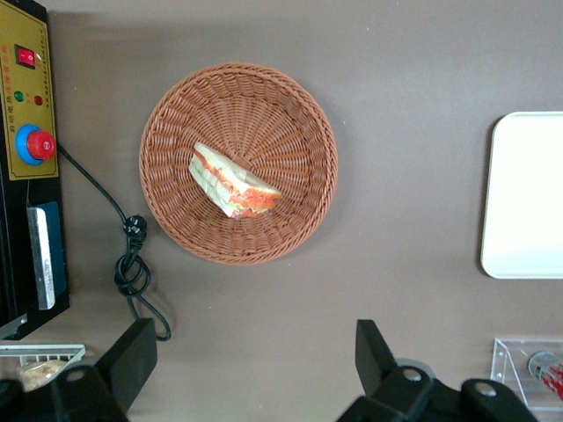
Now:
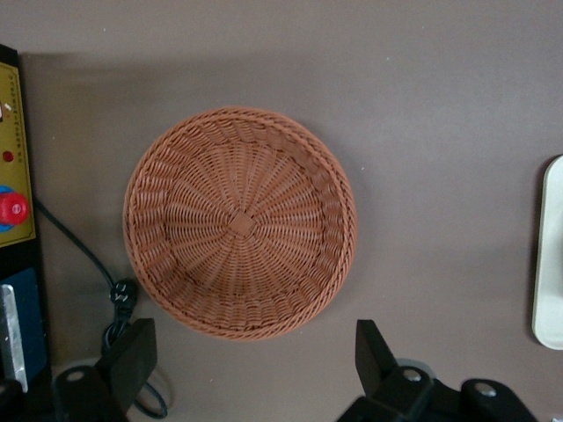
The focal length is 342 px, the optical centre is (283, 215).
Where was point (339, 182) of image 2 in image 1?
[324, 129]
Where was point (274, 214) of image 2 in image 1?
[268, 158]
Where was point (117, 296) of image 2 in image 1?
[130, 228]
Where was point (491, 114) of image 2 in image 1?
[452, 79]
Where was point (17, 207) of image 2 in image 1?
[47, 143]
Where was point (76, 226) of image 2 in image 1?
[94, 168]
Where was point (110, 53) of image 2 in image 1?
[128, 14]
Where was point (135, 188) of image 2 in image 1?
[151, 131]
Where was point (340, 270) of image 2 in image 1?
[323, 204]
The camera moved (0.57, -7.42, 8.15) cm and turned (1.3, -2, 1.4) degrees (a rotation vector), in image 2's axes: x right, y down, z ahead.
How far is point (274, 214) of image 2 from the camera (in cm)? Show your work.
Match in image 1: (268, 158)
Lens distortion: small
With the camera's turn undone = (268, 158) rotated by (-1.3, 2, -1.4) degrees = (279, 166)
Parallax in y = 166 - 214 = -48 px
Pixels from centre = 166 - 215 = -49 px
Depth = (focal length * move down - pixels from centre * move ahead) / parallax = (342 * (-7.42) - (-49) * 8.15) / (-48) = (-2537.64 - (-399.35)) / (-48) = -2138.29 / (-48) = 44.5 cm
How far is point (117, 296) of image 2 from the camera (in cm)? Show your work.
Match in image 1: (130, 228)
Lens distortion: small
With the camera's turn undone = (130, 228) rotated by (-1.3, 2, -1.4) degrees = (144, 239)
Parallax in y = 239 - 296 = -57 px
Pixels from centre = 239 - 215 = 24 px
Depth = (focal length * move down - pixels from centre * move ahead) / parallax = (342 * (-7.42) - 24 * 8.15) / (-57) = (-2537.64 - 195.6) / (-57) = -2733.24 / (-57) = 48.0 cm
